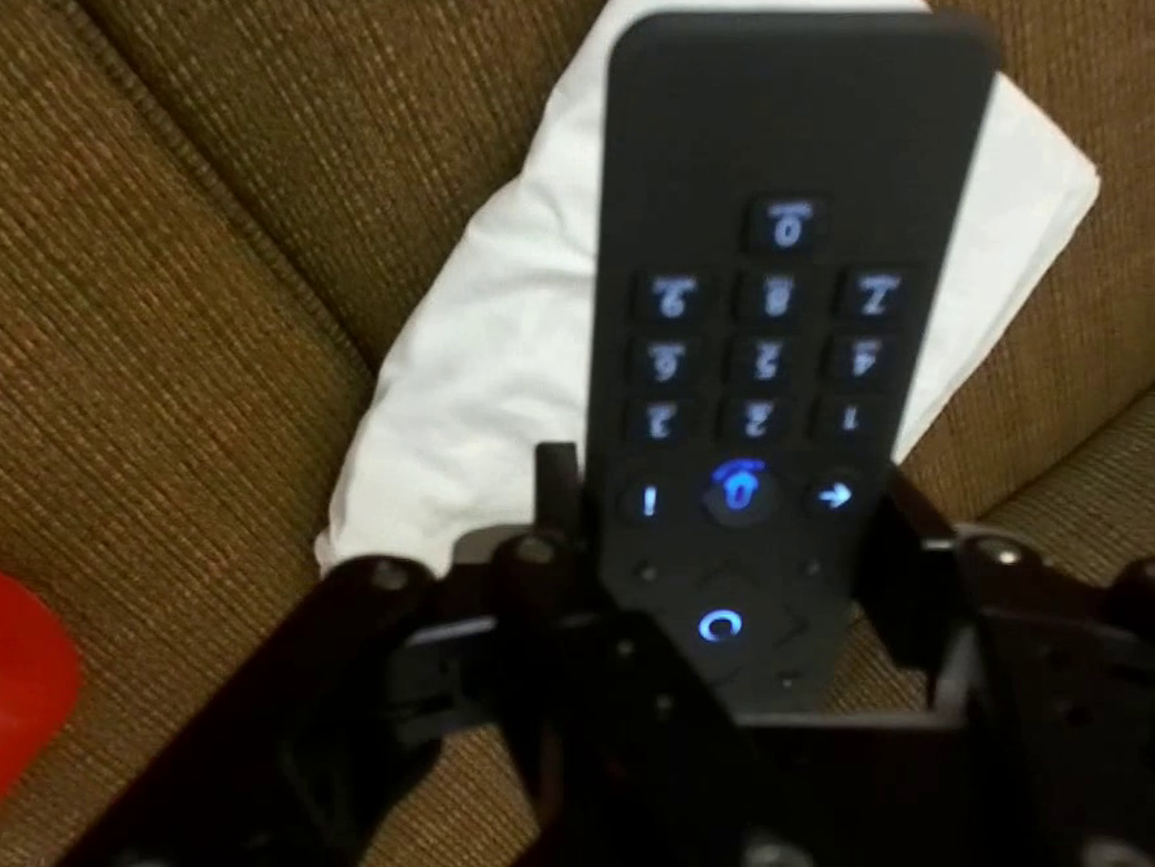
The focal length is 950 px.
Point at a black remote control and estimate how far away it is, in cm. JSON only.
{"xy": [790, 130], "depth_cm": 11.1}
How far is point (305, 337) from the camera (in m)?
0.28
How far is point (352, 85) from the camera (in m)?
0.25
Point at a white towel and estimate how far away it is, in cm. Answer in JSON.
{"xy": [478, 397], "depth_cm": 28.3}
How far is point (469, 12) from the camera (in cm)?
25.2
